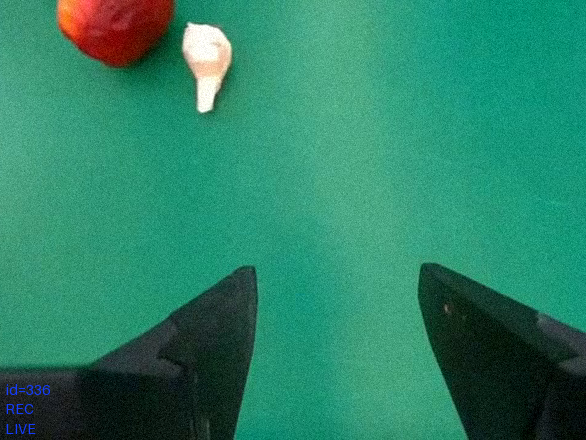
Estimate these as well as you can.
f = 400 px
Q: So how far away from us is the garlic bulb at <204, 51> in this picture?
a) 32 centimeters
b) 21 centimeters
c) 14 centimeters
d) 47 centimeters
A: a)
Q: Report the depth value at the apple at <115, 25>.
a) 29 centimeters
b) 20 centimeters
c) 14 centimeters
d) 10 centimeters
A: a)
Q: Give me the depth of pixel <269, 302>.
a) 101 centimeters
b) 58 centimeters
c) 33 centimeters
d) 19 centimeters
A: c)
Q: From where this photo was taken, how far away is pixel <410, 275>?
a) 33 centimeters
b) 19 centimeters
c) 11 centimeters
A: a)
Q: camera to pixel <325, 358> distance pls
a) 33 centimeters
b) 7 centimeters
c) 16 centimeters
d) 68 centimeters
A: a)
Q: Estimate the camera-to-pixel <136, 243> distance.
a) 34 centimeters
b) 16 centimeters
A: a)
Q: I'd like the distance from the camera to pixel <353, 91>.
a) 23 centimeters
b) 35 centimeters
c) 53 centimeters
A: b)
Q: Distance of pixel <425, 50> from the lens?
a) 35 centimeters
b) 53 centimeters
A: a)
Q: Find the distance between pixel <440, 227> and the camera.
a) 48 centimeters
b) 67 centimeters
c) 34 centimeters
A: c)
